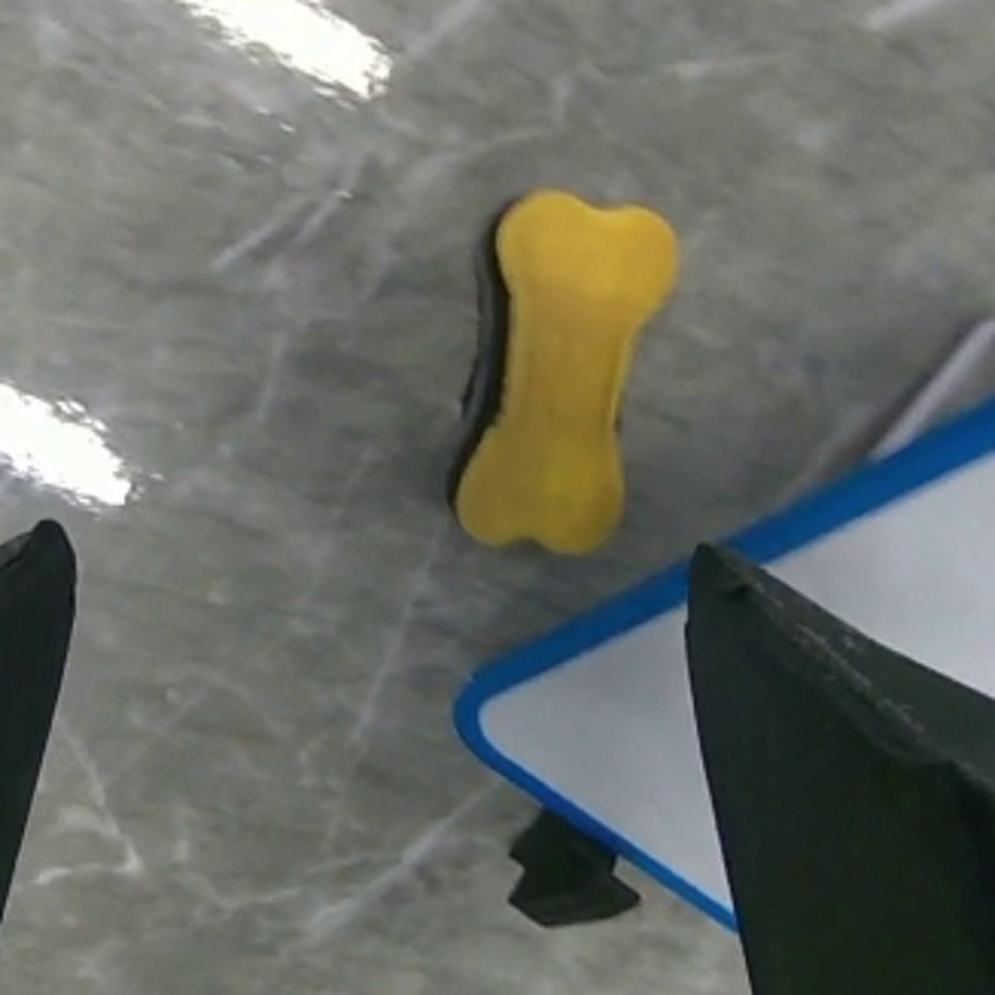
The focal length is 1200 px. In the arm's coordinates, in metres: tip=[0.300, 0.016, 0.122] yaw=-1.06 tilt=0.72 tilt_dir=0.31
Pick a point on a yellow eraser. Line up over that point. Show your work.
Yellow eraser: at (582, 275)
Where the gripper would land: (312, 415)
Gap right in the picture: about 0.053 m
Gap up in the picture: about 0.031 m
Picture right, in the arm's axes = (cos(yaw), sin(yaw)) = (cos(-1.06), sin(-1.06)) = (0.489, -0.872)
Picture up, in the arm's axes = (-sin(yaw), cos(yaw)) = (0.872, 0.489)
Move = gap right * picture right + gap up * picture up = 0.053 * (0.489, -0.872) + 0.031 * (0.872, 0.489) = (0.053, -0.031) m
Target = tip + move = (0.300, 0.016) + (0.053, -0.031) = (0.353, -0.015) m
Distance to move = sqrt(0.053^2 + (-0.031)^2) = 0.061 m
Lined up to begin with (within 0.02 m)? 0.061 >= 0.02, so no
